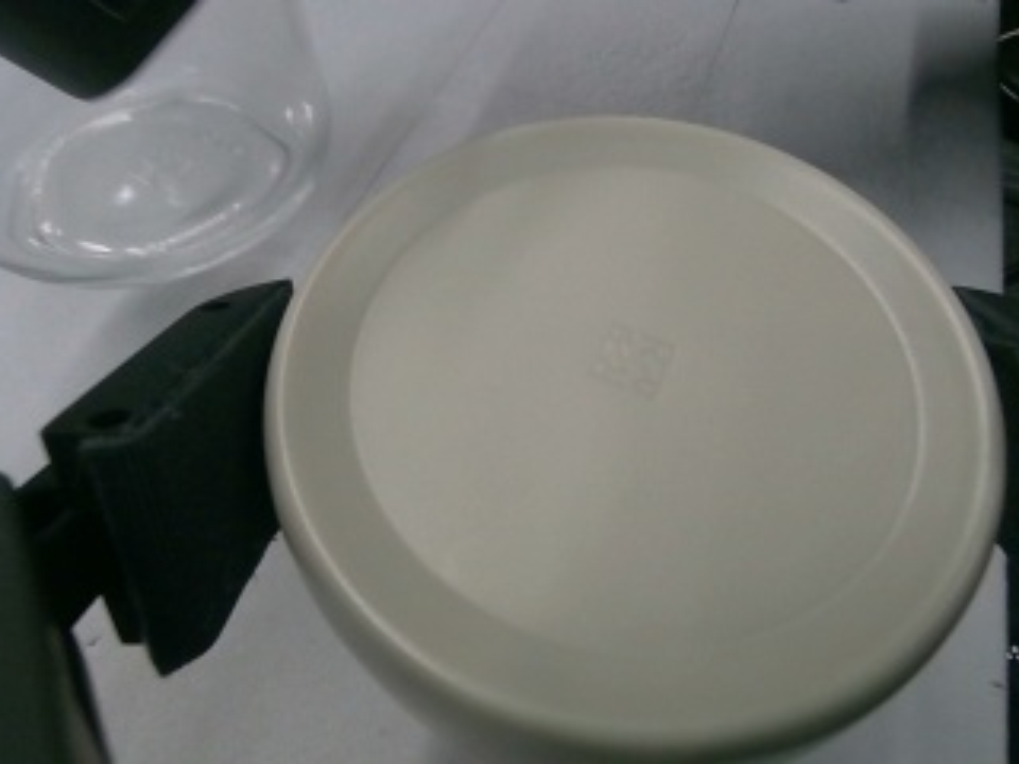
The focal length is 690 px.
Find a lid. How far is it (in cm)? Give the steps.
Pixel: (632, 431)
Opposite edges: (272, 437), (998, 437)
Size in pixels = 998 − 272 = 726 px
Actual size ≈ 7.5 cm
Distance from the camera = focal length × actual size ÷ size in pixels = 690 × 7.5 ÷ 726 = 7.1 cm
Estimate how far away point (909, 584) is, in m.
0.064
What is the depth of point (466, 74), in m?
0.262
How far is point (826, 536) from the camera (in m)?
0.068
